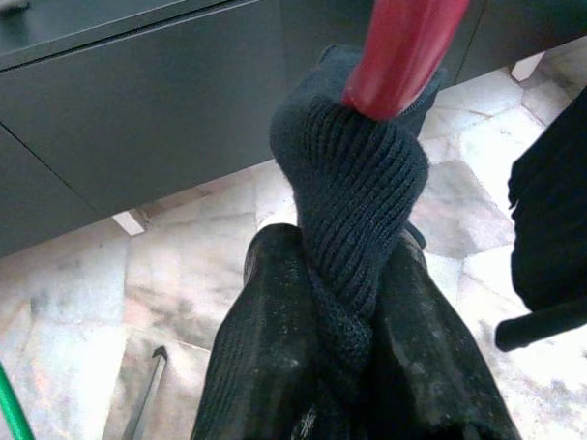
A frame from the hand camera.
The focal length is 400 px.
| the point at (559, 68) depth | 107.2 cm. |
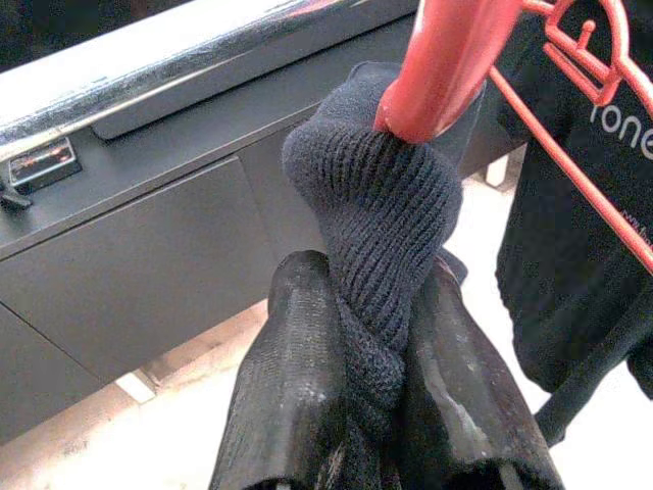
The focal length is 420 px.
| the bunched knit collar at (372, 205) depth | 6.8 cm. |
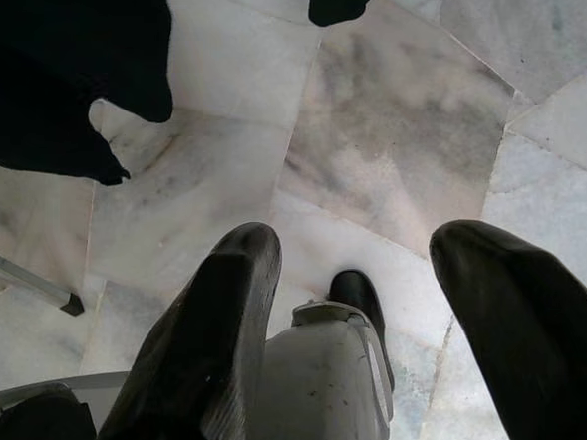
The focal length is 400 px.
| the marble floor at (399, 127) depth | 61.1 cm. |
